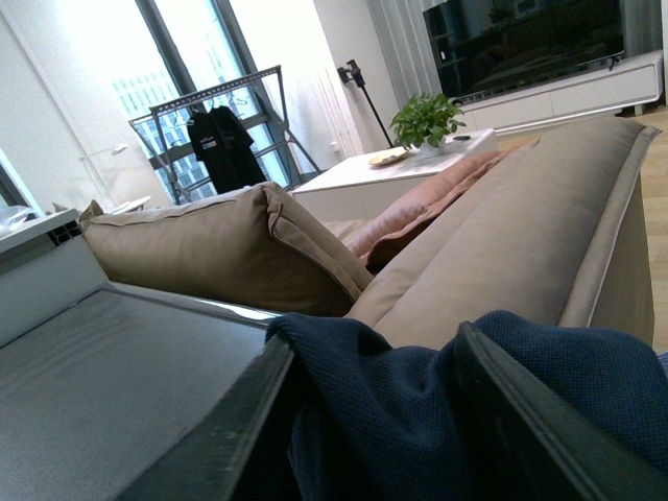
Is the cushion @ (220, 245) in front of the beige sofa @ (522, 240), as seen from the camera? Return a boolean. False
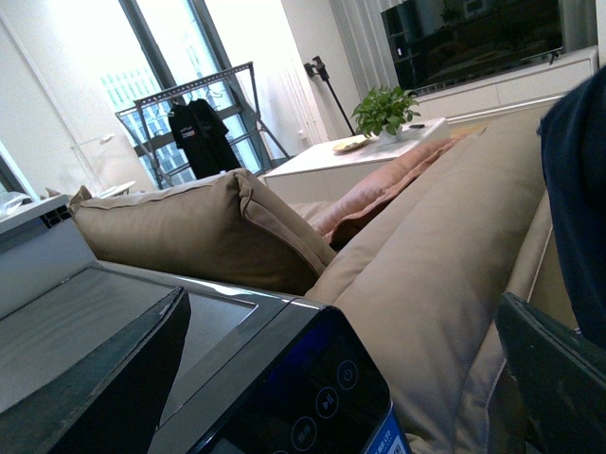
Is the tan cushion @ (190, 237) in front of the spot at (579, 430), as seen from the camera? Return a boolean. False
